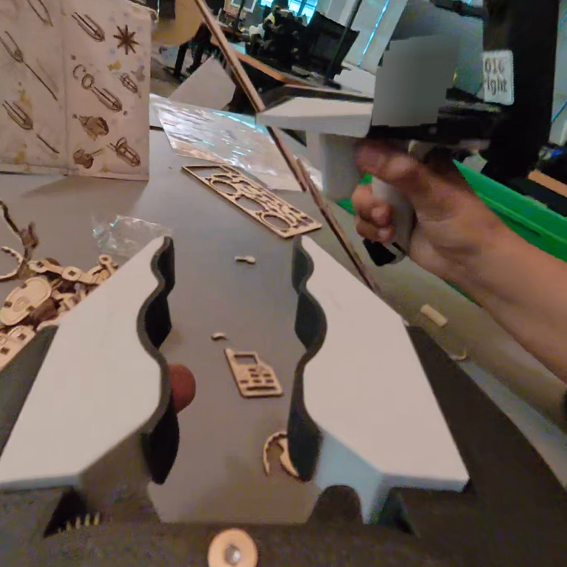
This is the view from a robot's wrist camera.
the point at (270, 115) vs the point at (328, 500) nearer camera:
the point at (328, 500)
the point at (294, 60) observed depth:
2574mm
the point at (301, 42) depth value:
2543mm
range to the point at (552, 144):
1566mm
